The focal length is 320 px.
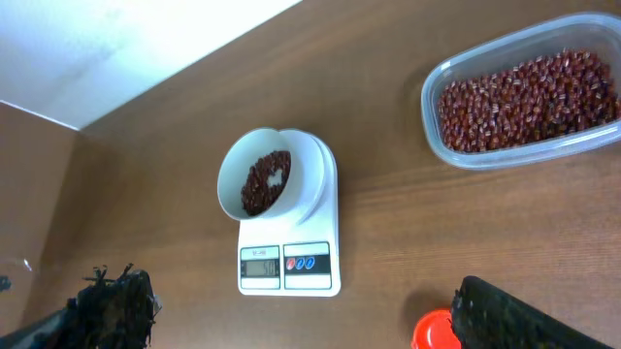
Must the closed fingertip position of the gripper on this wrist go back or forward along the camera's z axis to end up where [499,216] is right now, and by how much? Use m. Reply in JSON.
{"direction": "forward", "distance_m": 0.215}

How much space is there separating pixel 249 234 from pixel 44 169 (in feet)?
2.672

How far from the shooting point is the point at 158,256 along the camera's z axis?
1.881 feet

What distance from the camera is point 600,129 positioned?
23.0cm

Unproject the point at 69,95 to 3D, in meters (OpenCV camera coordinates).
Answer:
(-0.636, -0.210, 0.832)

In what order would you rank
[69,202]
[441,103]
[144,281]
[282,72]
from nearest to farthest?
[144,281] < [441,103] < [282,72] < [69,202]

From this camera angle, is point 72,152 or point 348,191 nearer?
point 348,191

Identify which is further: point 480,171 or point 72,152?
point 72,152

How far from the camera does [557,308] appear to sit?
0.266 m

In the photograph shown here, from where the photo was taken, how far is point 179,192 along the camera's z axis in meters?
0.602

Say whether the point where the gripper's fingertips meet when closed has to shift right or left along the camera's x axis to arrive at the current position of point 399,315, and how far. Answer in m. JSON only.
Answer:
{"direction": "right", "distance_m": 0.096}

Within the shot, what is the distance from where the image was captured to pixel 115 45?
2.238ft

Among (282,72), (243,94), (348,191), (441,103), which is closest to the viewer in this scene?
(441,103)

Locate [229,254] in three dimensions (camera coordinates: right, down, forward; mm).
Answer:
(-120, 124, 483)

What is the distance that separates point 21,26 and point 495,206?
0.898 metres

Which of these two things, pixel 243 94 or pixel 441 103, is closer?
pixel 441 103

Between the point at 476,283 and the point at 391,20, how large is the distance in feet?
1.517

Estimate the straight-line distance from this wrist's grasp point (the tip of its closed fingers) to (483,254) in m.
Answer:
0.277

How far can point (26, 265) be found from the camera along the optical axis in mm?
813

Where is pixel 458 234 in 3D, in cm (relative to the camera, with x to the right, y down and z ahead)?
(15.6, 6.2, 32.4)

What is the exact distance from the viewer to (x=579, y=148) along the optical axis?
23.9cm

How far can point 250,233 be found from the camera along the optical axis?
44.1cm

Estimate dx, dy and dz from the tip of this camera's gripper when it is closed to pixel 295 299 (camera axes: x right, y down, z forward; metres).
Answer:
(-0.015, 0.124, 0.304)

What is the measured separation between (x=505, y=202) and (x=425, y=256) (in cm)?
9.6

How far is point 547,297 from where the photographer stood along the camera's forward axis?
27.2 centimetres

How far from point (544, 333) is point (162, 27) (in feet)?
2.470

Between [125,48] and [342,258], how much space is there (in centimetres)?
66.1
